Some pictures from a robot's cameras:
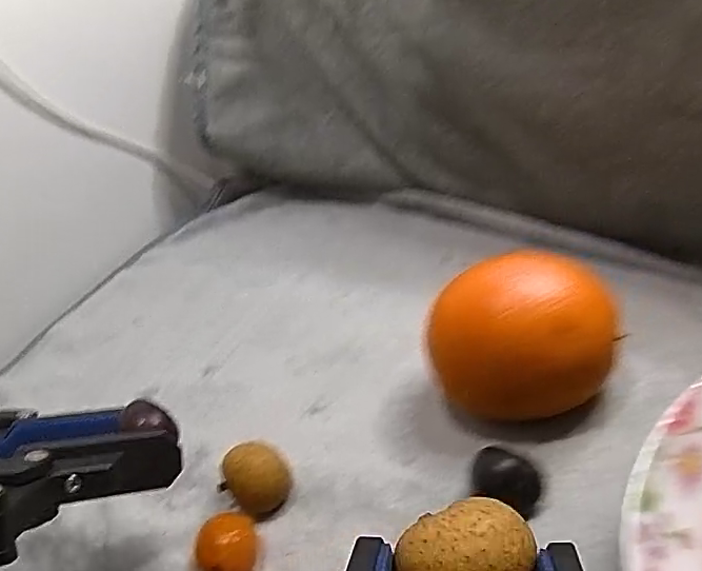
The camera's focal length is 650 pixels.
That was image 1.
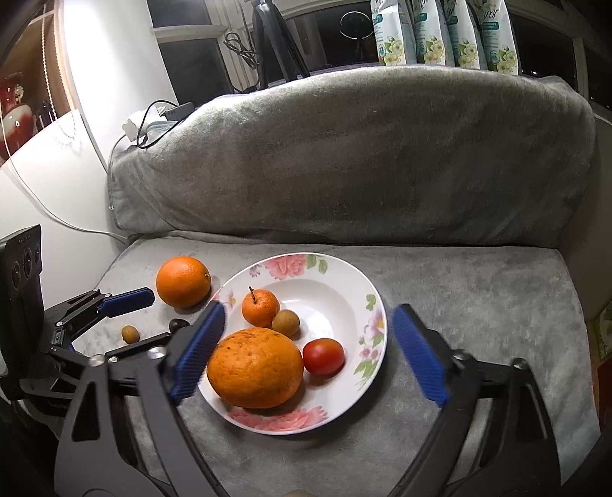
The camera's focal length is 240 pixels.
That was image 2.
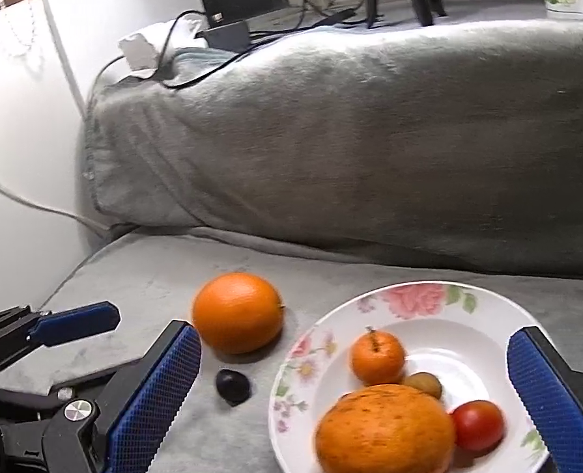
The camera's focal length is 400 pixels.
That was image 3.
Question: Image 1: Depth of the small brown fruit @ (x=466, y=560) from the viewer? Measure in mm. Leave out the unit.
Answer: 107

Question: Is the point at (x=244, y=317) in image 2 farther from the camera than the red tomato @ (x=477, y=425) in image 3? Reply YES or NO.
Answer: YES

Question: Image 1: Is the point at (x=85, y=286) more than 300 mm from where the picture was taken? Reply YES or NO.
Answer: YES

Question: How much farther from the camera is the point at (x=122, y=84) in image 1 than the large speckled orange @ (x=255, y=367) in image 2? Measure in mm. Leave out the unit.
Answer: 345

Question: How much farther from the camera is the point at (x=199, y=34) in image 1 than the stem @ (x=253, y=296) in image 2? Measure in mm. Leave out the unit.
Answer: 253

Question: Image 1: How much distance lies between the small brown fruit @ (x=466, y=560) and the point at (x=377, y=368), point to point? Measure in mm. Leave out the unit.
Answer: 198

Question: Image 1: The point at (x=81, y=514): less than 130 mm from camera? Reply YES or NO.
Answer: NO

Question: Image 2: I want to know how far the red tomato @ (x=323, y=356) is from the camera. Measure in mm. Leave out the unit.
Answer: 161

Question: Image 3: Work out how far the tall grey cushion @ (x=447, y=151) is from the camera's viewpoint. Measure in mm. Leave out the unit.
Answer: 268

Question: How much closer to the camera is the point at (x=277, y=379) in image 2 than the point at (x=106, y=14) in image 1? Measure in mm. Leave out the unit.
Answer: 317

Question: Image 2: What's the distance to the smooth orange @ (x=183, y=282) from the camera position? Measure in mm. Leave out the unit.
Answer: 247

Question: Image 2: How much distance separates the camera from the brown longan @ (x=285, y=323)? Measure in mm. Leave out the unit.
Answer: 198

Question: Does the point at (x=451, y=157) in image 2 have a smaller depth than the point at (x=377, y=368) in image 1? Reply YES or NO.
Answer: YES

